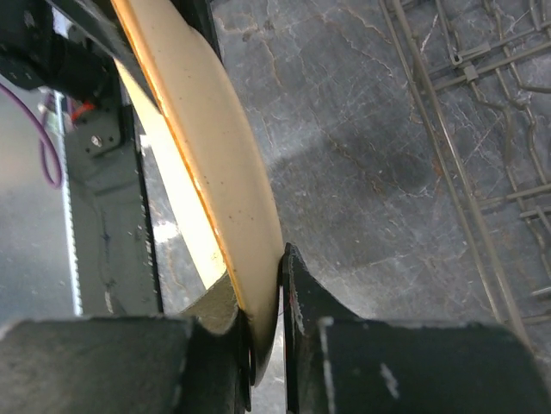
Which of point [82, 37] or point [179, 116] is the shorter distance from the camera?
Answer:
point [179, 116]
Of point [143, 116] and point [174, 235], which sits deeper in the scene?
Answer:
point [174, 235]
Depth of point [405, 153] minus depth of point [267, 246] in cm? Number only.
Answer:
18
How far off is point [179, 116] from point [143, 116] in cm? Number only.
Answer:
17
how far away is point [535, 220] from the camera in this shot
Report lengths in cm. Number only.
Answer:
24
how far is it point [267, 246] to point [82, 37]
Report lengths in cm. Number only.
Answer:
48
what's the real distance point [174, 235] to point [535, 220]
Report lengths in cm. Number only.
Answer:
33
